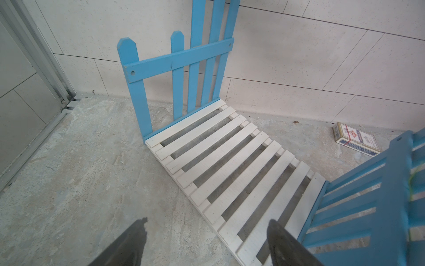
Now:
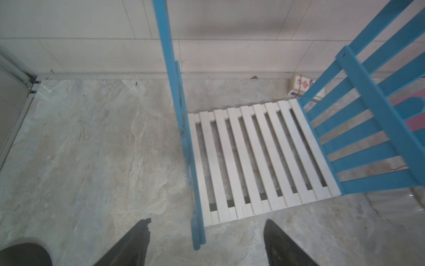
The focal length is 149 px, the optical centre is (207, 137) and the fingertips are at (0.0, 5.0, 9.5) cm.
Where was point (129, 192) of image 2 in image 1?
[171, 241]
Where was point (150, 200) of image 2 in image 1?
[201, 257]
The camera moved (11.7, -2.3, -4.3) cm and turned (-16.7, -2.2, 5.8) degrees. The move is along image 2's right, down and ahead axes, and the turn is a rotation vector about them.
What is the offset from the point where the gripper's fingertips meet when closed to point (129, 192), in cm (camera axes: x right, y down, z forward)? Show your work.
Match in image 1: (171, 241)
Lens distortion: small
With the camera's turn undone = (171, 241) rotated by (16.7, 2.2, -5.8) degrees = (189, 188)
Shift in x = 189 - 129 = 60 px
Pixels from centre = 189 - 207 = -18 px
Depth = (focal length × move right - pixels from centre × move ahead) / shift = (149 × 11.7 - (-18) × (-4.3)) / 60 = (1743.3 - 77.4) / 60 = 1665.9 / 60 = 27.8 cm
Right of the camera ≈ -14.7 cm
Down from the camera ≈ 9.4 cm
Offset = (right, down, depth) - fingertips = (-14.7, 9.4, 27.8) - (0.0, 5.0, 9.5) = (-14.7, 4.4, 18.3) cm
Between the fingers? no
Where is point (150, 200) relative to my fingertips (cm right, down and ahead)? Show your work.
Match in image 1: (201, 257)
Lens distortion: small
With the camera's turn undone = (201, 257) rotated by (16.7, 2.2, -5.8) degrees = (215, 197)
Shift in x = 215 - 150 = 65 px
Pixels from centre = 215 - 207 = 8 px
Depth = (focal length × move right - pixels from centre × move ahead) / shift = (149 × 11.7 - 8 × (-4.3)) / 65 = (1743.3 - (-34.4)) / 65 = 1777.7 / 65 = 27.3 cm
Right of the camera ≈ -10.4 cm
Down from the camera ≈ 10.7 cm
Offset = (right, down, depth) - fingertips = (-10.4, 10.7, 27.3) - (0.0, 5.0, 9.5) = (-10.4, 5.7, 17.8) cm
Between the fingers? no
